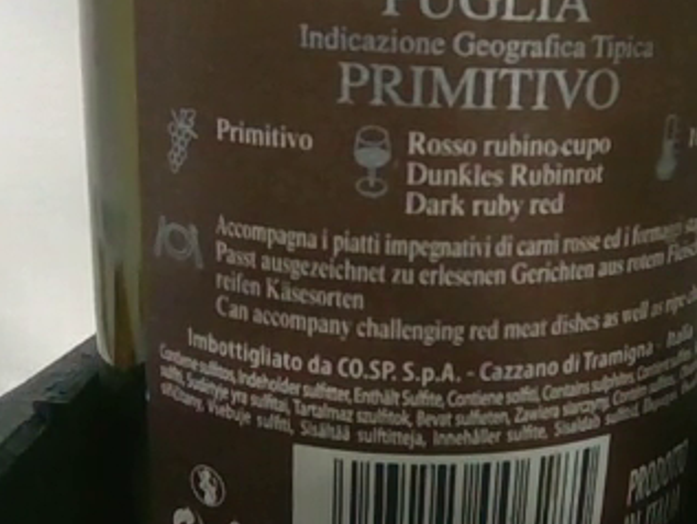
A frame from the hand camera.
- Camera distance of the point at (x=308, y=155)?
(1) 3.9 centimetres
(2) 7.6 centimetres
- 2
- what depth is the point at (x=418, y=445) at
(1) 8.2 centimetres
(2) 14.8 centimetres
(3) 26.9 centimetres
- 1
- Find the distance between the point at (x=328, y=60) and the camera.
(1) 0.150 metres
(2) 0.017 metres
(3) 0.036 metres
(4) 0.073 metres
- 4
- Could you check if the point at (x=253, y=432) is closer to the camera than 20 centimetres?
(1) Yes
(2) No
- 1
